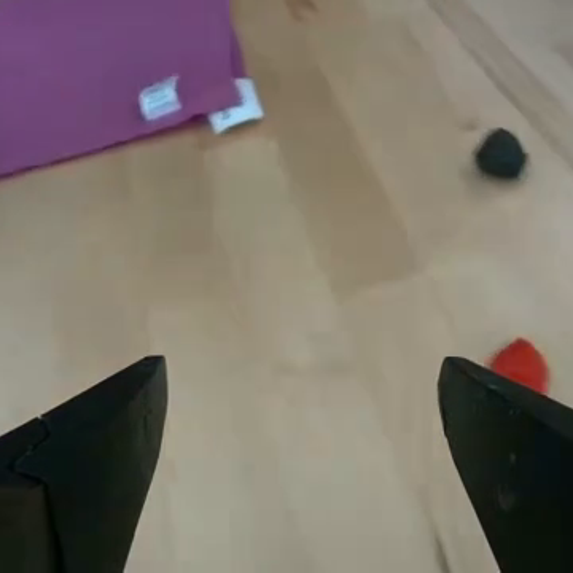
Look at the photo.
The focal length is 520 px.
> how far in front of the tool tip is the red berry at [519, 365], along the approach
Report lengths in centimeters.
Around 9.1 centimeters forward.
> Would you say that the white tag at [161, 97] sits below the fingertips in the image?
No.
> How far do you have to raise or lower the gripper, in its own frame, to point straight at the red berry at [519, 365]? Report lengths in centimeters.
Move the gripper 4.4 centimeters down.
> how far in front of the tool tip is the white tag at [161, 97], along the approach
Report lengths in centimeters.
Around 26.4 centimeters forward.
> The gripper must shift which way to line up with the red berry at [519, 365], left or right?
Right!
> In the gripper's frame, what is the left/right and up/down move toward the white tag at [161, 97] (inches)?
Move 3.0 inches left and 2.4 inches up.
